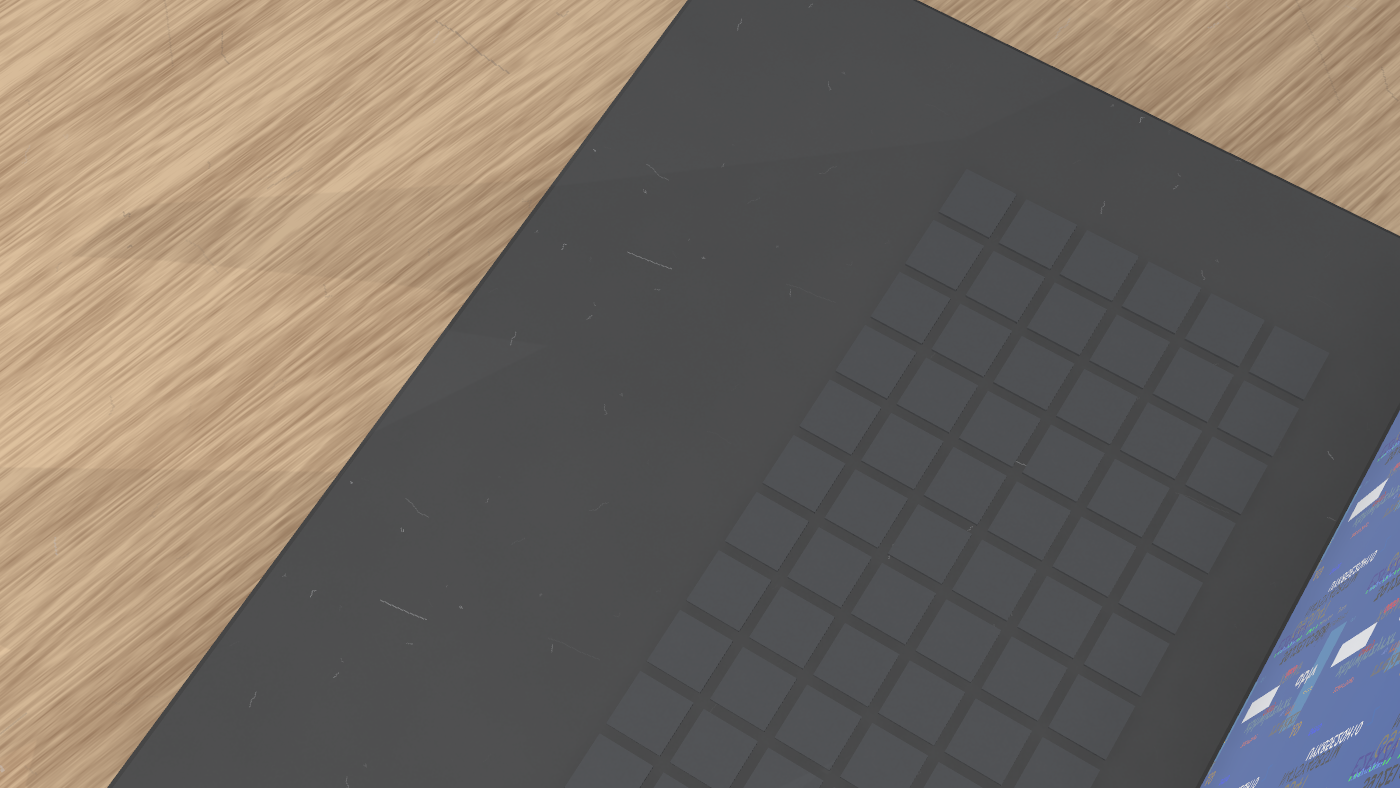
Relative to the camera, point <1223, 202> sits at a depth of 0.571 metres.
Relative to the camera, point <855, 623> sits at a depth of 0.525 metres.
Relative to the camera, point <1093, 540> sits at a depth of 0.531 metres.
